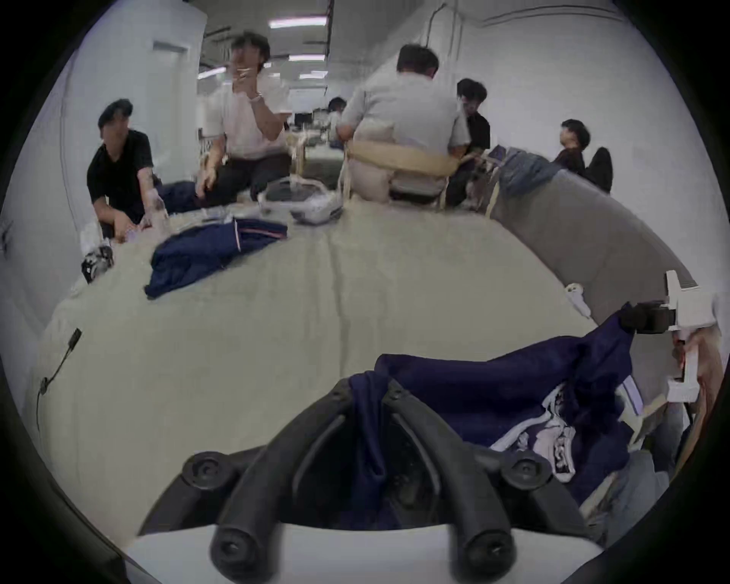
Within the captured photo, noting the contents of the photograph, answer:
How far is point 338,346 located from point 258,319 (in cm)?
15.2

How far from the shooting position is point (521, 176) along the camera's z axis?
650 mm

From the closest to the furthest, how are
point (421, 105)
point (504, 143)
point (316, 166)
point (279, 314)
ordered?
1. point (279, 314)
2. point (421, 105)
3. point (316, 166)
4. point (504, 143)

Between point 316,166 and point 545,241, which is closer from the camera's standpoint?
point 545,241

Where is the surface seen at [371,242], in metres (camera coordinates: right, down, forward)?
(0.018, -0.138, 0.585)

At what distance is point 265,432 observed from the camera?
223 millimetres

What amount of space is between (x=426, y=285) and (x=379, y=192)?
0.55 metres

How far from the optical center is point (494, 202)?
0.91 meters

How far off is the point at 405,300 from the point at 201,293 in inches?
17.02

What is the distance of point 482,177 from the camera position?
2.21 meters

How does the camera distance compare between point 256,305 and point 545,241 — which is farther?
point 545,241

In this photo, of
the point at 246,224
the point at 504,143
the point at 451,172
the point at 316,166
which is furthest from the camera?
the point at 504,143

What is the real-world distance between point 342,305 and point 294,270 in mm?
145

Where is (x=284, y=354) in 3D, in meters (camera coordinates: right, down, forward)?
(-0.124, 0.095, 0.312)

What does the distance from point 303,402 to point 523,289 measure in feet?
2.03

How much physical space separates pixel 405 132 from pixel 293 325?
808 mm

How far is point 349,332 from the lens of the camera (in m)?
0.36

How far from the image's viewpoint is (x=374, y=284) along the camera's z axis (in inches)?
17.86

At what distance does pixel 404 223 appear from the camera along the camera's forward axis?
0.71 metres

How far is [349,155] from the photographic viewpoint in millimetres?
822

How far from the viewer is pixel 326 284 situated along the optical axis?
0.44 metres

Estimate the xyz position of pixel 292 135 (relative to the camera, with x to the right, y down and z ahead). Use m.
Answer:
(-0.448, -0.968, 1.050)
